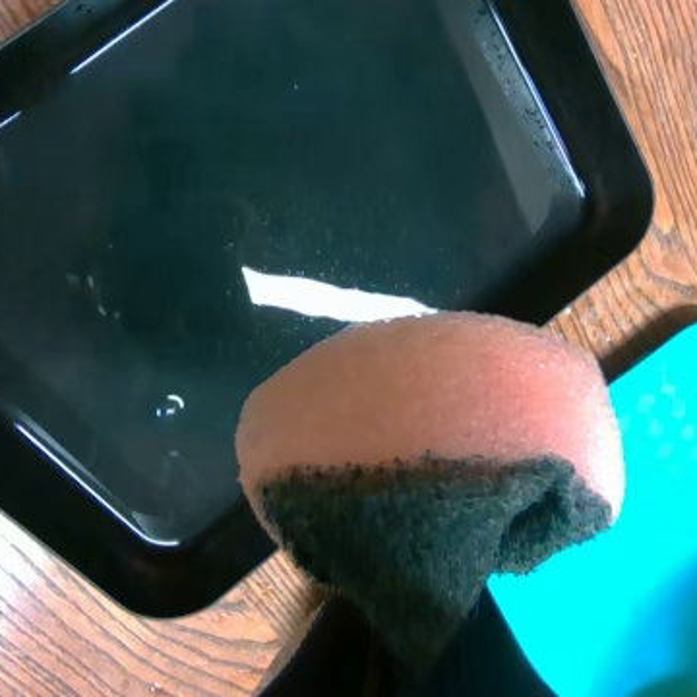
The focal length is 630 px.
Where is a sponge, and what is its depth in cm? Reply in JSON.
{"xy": [430, 446], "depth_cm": 6.8}
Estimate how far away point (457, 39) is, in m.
0.259
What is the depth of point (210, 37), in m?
0.227
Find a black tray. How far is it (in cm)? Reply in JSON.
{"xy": [60, 241], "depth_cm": 22.8}
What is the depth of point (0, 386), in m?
0.233
